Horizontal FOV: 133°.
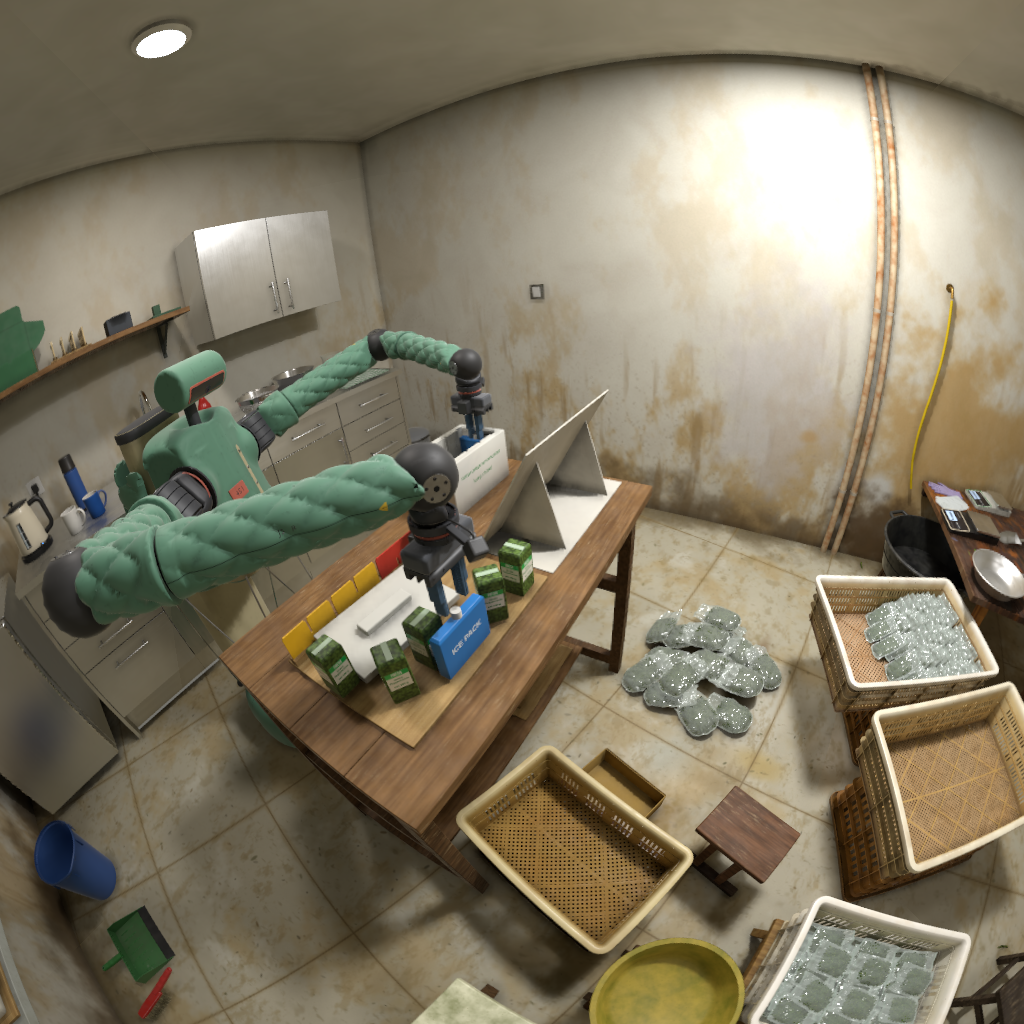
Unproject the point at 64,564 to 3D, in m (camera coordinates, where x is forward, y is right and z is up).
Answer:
(0.328, -0.532, -0.062)

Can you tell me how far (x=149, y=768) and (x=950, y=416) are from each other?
395.2cm

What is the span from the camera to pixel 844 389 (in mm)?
1604

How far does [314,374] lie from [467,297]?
147.3 centimetres

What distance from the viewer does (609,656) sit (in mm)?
1575

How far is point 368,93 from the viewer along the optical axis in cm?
141.6

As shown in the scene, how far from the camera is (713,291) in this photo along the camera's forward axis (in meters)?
1.737

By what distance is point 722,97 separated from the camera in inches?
45.98

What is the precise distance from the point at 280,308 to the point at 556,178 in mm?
1555

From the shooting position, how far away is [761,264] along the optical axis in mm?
1544

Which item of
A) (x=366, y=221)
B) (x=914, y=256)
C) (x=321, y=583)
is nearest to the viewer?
(x=321, y=583)

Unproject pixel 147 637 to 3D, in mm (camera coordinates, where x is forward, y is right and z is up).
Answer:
(1372, -1551, -534)

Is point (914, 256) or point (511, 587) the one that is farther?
point (914, 256)

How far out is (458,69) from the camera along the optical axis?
4.339ft

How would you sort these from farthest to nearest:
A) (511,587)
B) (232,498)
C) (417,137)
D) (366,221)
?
1. (366,221)
2. (417,137)
3. (232,498)
4. (511,587)

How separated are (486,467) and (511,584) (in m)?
0.438

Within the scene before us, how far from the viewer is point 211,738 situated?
138.4 centimetres

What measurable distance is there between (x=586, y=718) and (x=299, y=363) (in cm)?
246.4

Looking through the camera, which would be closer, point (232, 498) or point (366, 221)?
point (232, 498)

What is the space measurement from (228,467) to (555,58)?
222.4 centimetres

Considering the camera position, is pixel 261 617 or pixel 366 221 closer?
pixel 261 617

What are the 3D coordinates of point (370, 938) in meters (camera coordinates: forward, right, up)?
(0.798, -0.408, -1.231)

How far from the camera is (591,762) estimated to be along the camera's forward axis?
1.224 m
